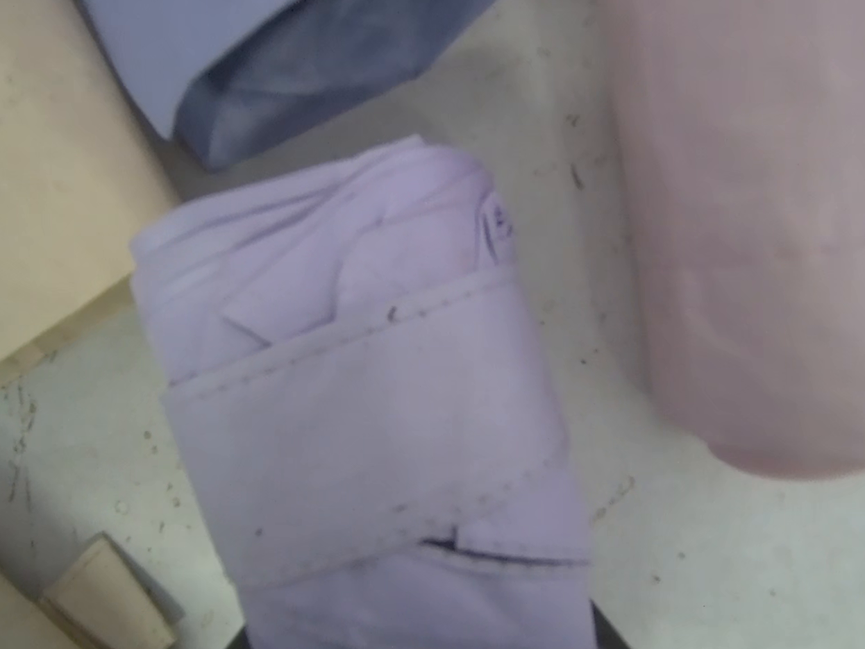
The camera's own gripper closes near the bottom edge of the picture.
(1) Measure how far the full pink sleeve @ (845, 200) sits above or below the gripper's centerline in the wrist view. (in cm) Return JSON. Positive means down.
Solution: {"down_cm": -7.7}
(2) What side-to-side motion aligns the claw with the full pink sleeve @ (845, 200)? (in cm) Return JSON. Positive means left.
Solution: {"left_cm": -5.7}
